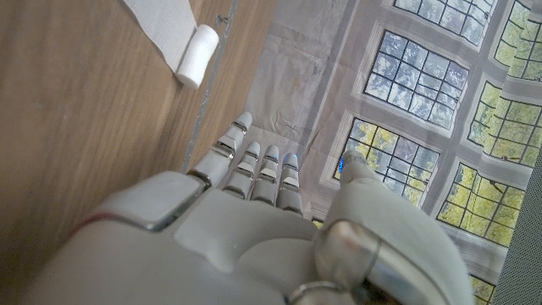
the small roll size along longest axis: 5.7 centimetres
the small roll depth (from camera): 18.2 centimetres
